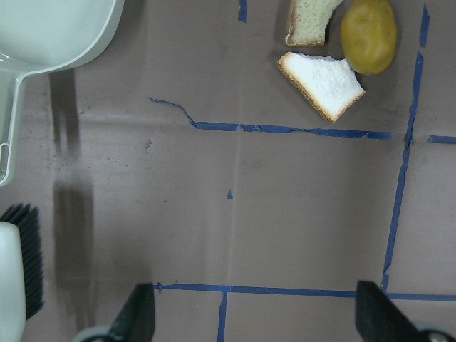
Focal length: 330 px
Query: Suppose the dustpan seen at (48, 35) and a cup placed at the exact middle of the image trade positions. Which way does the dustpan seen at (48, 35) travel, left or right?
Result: right
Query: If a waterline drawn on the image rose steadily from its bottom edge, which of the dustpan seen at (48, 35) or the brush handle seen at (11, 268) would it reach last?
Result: the dustpan
